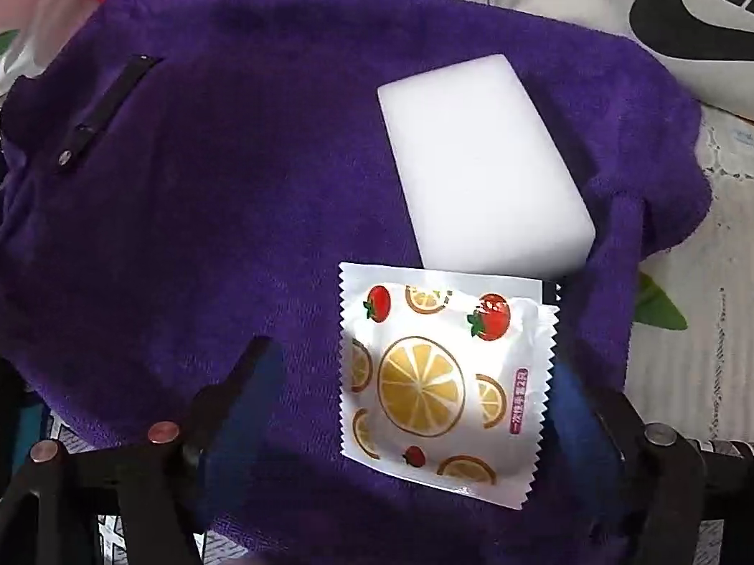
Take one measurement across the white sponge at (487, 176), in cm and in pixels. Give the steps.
True size ≈ 4.9 cm
Opposite edges: (405, 199), (560, 156)
Apparent size = √((560 - 405)² + (199 - 156)²) = 161 px
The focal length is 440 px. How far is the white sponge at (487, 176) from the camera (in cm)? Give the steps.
Distance = focal length × true size / apparent size = 440 × 4.9 / 161 = 13.4 cm
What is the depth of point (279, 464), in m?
0.127
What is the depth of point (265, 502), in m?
0.109
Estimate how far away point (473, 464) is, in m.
0.108
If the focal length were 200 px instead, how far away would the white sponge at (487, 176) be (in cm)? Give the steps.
Distance = focal length × true size / apparent size = 200 × 4.9 / 161 = 6.1 cm
